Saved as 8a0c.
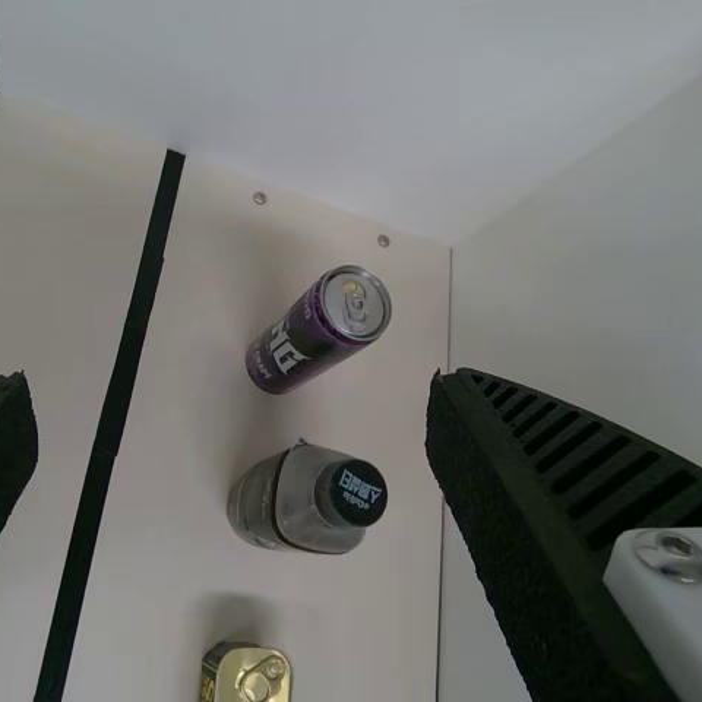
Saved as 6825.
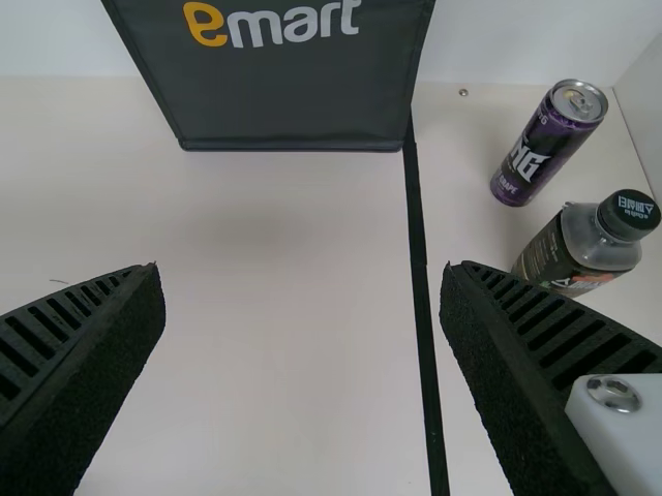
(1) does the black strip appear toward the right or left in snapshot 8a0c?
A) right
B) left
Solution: B
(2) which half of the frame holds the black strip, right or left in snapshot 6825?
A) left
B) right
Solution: B
